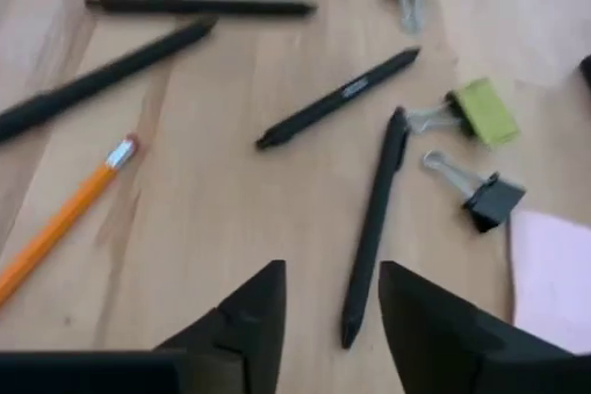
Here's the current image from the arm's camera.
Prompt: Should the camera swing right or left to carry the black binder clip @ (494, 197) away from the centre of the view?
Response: left

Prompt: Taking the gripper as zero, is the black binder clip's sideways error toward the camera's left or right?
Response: right

